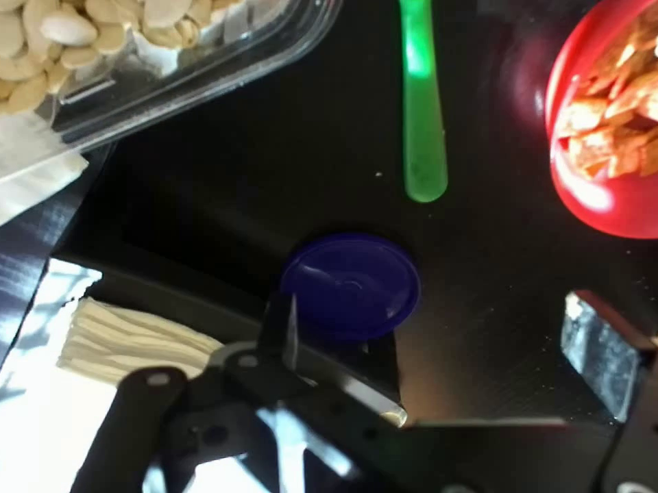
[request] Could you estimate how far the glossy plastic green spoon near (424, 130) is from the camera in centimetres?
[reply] 24.9 cm
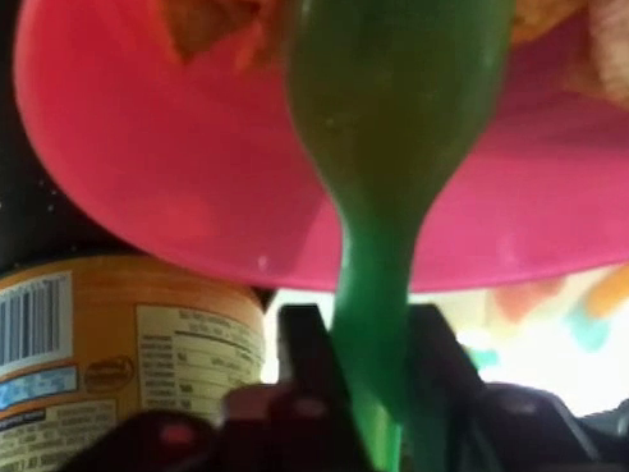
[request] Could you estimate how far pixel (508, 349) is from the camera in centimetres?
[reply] 30.8 cm
